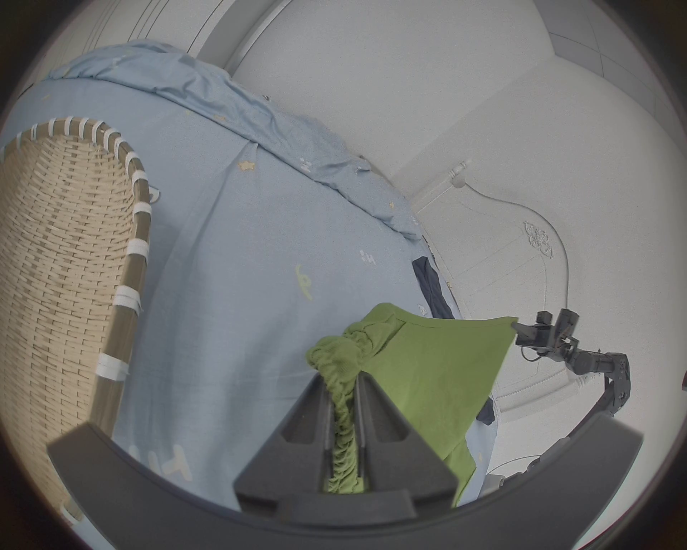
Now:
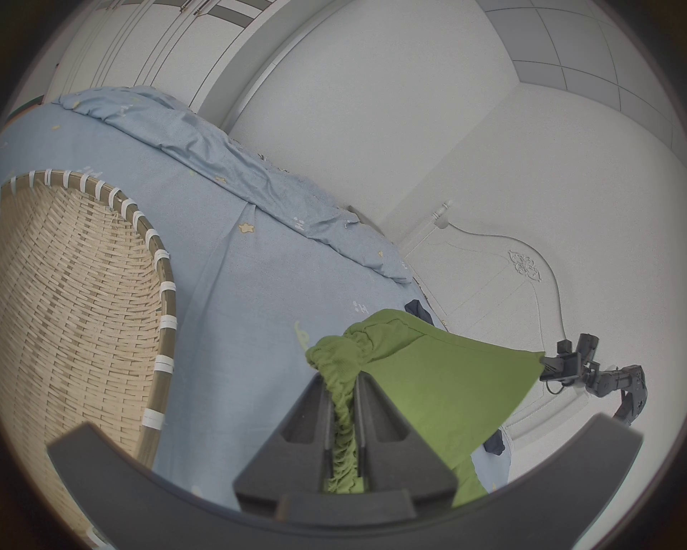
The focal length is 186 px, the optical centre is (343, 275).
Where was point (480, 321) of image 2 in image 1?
[485, 288]
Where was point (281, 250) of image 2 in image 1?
[285, 190]
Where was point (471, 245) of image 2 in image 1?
[486, 209]
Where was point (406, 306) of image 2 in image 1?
[413, 262]
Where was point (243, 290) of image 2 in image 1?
[239, 228]
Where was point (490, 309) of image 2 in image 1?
[497, 278]
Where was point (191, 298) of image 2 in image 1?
[179, 233]
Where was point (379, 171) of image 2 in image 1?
[395, 121]
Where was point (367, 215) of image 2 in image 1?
[379, 167]
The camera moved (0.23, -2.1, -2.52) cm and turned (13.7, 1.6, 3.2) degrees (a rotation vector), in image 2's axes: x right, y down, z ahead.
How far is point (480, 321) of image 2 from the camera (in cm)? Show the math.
In image 1: (485, 288)
Lens distortion: too large to triangulate
Depth ≈ 81.9 cm
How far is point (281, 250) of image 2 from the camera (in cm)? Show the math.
In image 1: (285, 190)
Lens distortion: too large to triangulate
Depth ≈ 37.0 cm
